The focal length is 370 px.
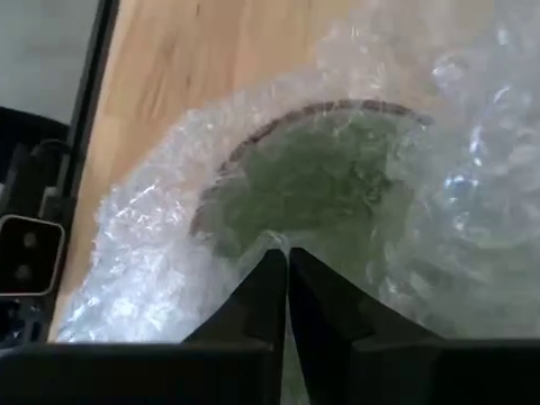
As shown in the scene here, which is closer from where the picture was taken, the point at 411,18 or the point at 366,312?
the point at 366,312

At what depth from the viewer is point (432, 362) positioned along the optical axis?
0.04m

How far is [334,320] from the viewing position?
0.07 metres

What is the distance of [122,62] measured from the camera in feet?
0.80

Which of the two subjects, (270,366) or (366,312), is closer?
(270,366)

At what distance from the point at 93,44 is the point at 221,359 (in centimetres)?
28.5

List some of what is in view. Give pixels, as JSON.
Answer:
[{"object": "bubble wrap", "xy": [273, 239]}]

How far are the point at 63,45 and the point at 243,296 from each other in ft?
4.36

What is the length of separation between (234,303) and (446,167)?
0.15 m

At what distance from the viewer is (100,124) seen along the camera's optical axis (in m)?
0.24

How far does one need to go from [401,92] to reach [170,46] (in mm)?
150

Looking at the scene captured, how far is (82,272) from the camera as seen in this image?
0.719 ft

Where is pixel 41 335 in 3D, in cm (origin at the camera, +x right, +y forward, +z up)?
(-14.2, 21.7, -8.2)

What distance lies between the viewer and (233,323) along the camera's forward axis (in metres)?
0.06

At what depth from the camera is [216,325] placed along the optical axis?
6.0 centimetres

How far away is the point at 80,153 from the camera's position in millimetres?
239

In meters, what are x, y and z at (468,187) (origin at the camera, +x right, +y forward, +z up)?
(0.096, 0.180, 0.007)

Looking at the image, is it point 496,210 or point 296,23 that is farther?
point 296,23
